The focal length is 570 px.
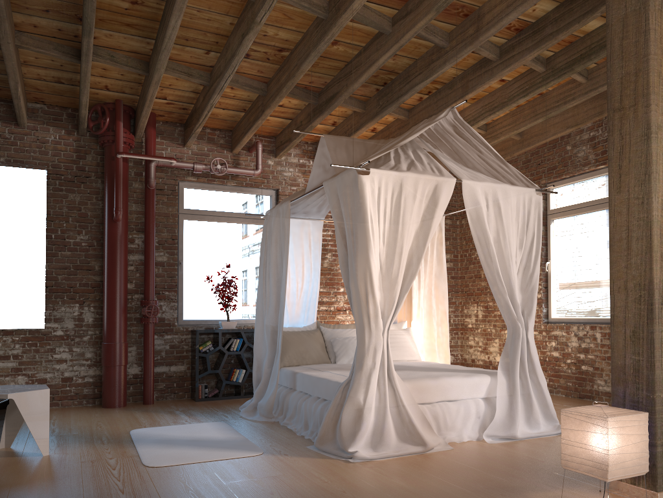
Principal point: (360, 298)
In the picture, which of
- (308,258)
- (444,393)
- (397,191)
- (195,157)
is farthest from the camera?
(195,157)

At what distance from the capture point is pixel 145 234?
6603mm

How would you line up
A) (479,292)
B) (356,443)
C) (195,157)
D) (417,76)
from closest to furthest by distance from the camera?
(356,443) → (417,76) → (195,157) → (479,292)

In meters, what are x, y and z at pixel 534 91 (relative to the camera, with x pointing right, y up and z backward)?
(1.76, 2.09, -5.79)

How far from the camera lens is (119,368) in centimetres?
636

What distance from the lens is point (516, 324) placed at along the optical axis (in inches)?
190

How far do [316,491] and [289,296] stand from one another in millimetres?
3206

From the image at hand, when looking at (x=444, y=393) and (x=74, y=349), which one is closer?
(x=444, y=393)

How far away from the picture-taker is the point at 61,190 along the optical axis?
6419mm

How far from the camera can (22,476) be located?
3.64 metres

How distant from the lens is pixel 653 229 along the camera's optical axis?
120 inches

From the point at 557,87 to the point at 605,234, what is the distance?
1744 mm

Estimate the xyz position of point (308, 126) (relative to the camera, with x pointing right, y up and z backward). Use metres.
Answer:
(-0.60, 1.96, -6.53)

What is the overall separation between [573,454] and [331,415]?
5.97 ft

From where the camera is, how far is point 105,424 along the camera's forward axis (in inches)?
212

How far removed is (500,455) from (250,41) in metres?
3.78

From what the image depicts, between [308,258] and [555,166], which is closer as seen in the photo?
[308,258]

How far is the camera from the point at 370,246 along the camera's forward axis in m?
4.14

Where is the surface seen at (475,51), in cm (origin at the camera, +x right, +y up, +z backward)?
(105, 226, -522)

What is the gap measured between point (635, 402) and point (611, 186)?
1225 millimetres

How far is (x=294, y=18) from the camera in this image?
4812mm

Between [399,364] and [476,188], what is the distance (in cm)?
214

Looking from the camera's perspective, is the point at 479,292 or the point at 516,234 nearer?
the point at 516,234
